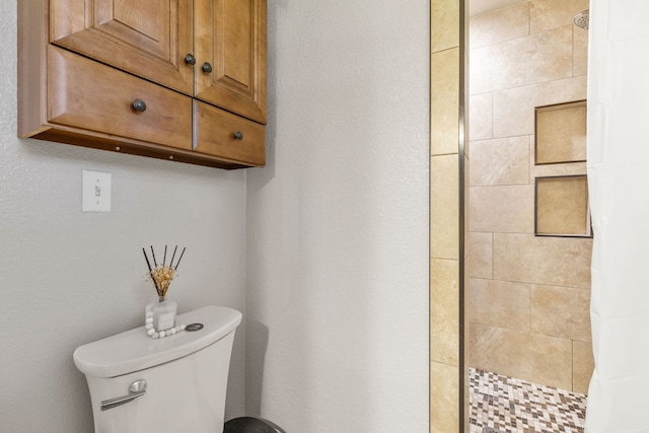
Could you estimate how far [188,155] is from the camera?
0.96 meters

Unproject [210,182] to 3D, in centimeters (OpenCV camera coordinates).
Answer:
(-41, -12, 118)

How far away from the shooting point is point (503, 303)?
215 centimetres

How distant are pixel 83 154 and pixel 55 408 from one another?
2.05ft

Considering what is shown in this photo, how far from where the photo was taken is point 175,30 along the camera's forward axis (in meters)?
0.83

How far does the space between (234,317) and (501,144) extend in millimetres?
2006

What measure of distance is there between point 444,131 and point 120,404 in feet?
3.33

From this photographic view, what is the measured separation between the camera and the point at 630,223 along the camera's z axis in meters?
0.65

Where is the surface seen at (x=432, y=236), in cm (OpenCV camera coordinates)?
(29, 6, 89)

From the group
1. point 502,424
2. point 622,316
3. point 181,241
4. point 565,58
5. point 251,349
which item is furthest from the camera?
point 565,58

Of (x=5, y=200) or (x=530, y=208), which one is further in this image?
(x=530, y=208)

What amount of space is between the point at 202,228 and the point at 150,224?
0.18 m

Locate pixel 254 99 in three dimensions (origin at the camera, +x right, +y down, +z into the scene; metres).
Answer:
(-0.23, -0.38, 1.08)

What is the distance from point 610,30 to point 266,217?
3.46 ft

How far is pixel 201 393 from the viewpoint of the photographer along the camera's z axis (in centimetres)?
91

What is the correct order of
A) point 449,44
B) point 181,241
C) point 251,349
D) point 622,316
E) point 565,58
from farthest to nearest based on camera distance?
point 565,58, point 251,349, point 181,241, point 449,44, point 622,316

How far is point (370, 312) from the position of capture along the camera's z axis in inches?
39.3

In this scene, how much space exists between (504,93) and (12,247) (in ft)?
8.20

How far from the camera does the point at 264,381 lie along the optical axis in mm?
1246

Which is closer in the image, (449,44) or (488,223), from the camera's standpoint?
(449,44)

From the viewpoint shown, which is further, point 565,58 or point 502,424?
point 565,58

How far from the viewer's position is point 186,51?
33.5 inches

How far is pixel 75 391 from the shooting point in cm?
83
